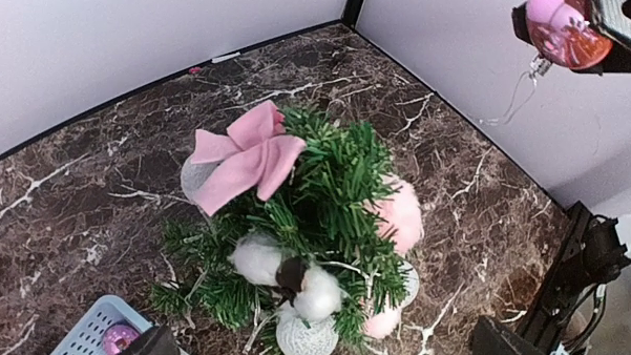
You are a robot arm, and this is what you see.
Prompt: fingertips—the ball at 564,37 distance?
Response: 15.4 centimeters

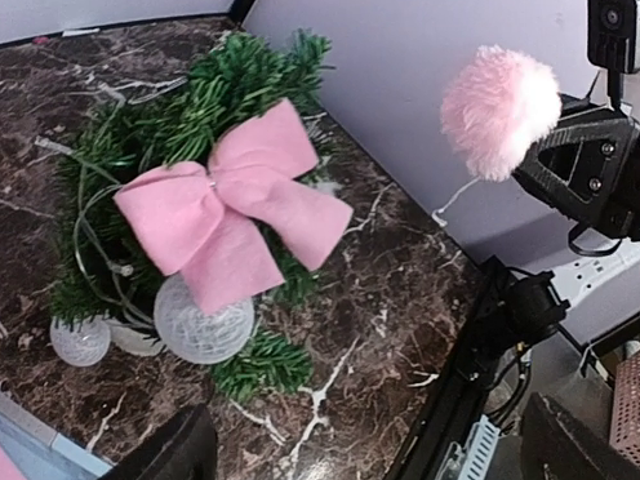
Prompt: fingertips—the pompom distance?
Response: 13.9 centimeters

